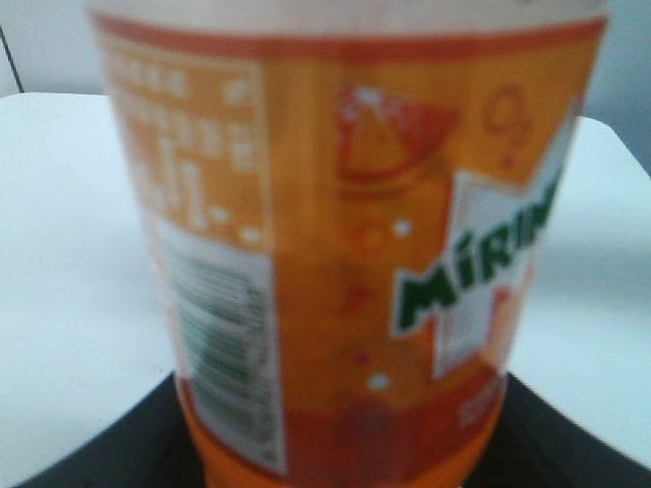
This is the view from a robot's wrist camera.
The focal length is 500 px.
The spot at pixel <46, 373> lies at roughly 23.3 centimetres from the camera.
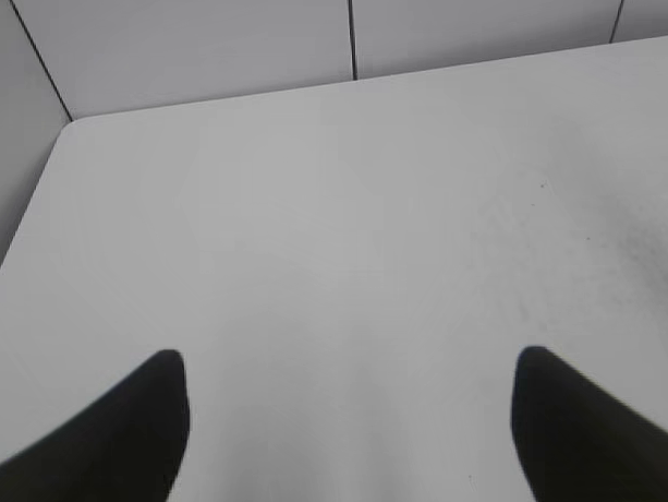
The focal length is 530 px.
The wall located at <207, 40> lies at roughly 68.6 centimetres from the camera.
